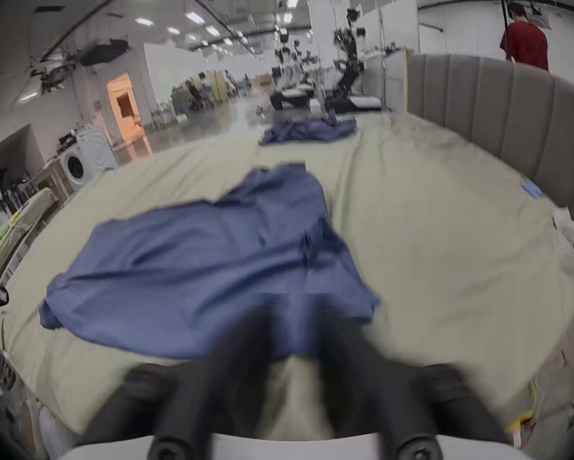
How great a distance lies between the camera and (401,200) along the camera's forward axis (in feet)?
1.154

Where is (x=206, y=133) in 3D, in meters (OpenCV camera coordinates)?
(-1.428, -1.646, 3.185)

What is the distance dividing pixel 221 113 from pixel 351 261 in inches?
213.55

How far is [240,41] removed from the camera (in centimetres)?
461.7

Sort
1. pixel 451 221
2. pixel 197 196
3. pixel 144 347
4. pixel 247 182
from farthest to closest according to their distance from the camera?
pixel 197 196 → pixel 247 182 → pixel 451 221 → pixel 144 347

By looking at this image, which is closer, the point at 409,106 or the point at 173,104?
the point at 409,106

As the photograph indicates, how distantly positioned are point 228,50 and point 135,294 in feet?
24.532

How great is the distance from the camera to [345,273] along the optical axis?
0.781ft

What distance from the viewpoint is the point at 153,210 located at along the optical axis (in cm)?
43.1

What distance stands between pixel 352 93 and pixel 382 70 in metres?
0.969

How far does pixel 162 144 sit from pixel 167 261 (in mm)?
4181

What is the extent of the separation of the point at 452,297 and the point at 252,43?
7.581 meters

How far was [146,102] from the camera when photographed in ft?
15.924

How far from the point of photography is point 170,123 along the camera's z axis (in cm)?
510.6

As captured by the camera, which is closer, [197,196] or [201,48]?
[197,196]

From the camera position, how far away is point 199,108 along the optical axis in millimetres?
5569

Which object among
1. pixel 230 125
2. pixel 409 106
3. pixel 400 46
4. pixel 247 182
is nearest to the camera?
pixel 247 182

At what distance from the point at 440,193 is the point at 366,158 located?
0.222m

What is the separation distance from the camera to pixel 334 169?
0.471 m

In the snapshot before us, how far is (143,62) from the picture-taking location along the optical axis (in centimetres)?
393.6

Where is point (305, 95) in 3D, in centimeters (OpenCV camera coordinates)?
(32.9, -253.3, 336.6)

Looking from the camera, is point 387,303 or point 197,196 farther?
point 197,196

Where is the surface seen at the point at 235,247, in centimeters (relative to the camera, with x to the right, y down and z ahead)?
(-7.8, 2.7, 30.9)
